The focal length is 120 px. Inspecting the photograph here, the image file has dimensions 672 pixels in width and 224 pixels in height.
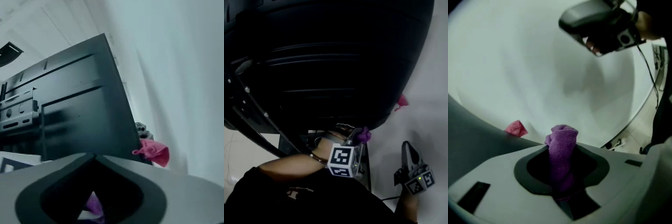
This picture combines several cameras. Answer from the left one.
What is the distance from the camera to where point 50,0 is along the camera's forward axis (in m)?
0.964

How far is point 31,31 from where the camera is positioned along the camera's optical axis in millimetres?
1332

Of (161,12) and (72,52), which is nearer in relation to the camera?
(161,12)

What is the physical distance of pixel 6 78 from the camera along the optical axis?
1.979 m

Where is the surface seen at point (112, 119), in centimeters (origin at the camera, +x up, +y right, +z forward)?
(-2.1, 0.0, 35.4)

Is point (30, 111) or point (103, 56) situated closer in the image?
point (30, 111)

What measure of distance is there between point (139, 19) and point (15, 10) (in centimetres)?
168.0

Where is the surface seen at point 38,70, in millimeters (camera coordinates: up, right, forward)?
(179, -328, 477)

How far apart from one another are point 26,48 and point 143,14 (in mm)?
2058

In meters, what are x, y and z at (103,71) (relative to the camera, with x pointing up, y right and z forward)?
(0.134, -0.026, 0.398)

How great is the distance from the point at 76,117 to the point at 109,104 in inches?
4.36

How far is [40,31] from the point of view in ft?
4.548

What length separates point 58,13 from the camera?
1235mm

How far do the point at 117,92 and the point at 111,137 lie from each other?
0.135 m

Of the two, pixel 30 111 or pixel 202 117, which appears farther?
pixel 30 111

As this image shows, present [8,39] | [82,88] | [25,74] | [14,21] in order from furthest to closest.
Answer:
[8,39] > [14,21] > [25,74] > [82,88]

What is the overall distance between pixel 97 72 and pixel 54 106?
191mm

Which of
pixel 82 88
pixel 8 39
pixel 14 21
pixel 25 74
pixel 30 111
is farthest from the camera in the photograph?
pixel 8 39

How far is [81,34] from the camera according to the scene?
1686mm

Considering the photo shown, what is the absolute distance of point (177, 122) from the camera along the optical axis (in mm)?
366

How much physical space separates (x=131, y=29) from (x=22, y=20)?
1.625 metres

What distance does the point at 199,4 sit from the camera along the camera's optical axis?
117 millimetres

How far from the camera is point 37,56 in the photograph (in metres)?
1.801
